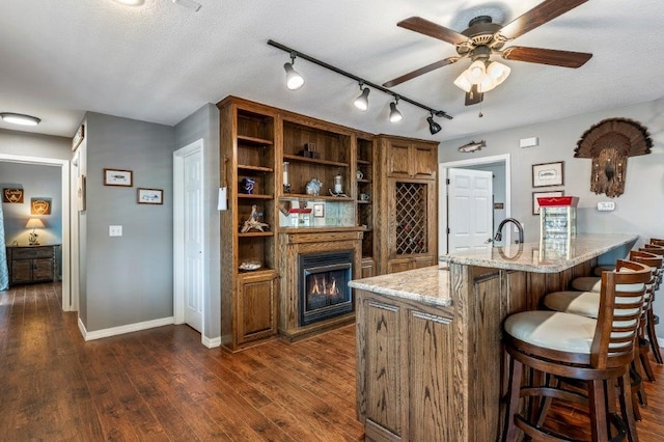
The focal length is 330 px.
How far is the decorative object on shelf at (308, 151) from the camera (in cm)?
403.5
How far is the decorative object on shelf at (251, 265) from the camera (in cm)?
347.0
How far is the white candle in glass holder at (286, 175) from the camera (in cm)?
381.2
